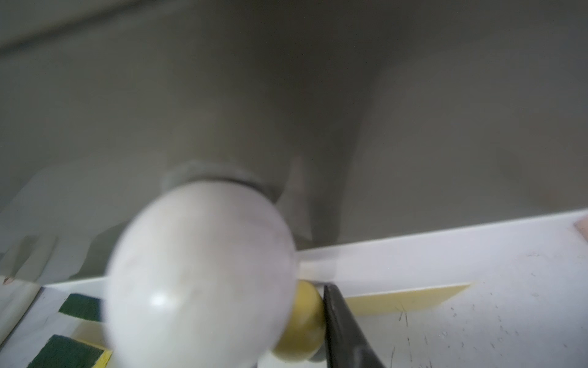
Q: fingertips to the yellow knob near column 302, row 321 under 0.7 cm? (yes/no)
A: no
